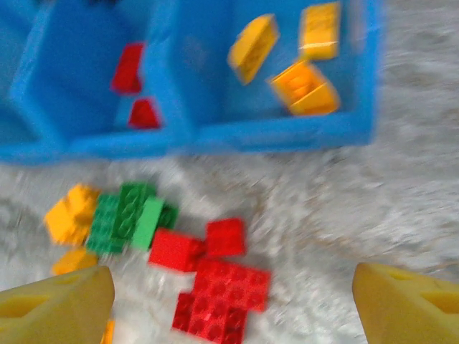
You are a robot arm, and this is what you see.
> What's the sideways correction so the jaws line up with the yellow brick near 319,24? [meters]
0.088 m to the right
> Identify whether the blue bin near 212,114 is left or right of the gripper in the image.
Left
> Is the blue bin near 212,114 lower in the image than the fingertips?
No
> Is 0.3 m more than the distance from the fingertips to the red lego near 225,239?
Yes
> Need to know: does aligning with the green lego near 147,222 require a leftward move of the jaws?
Yes
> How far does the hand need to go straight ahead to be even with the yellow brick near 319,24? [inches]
9.5 in
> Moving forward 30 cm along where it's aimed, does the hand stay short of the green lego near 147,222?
No
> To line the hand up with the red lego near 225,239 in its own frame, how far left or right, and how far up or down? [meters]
0.005 m to the left; 0.086 m down
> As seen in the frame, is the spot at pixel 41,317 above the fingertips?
No
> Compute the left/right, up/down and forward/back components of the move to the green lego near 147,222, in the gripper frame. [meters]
0.079 m to the left; 0.083 m down; 0.149 m forward
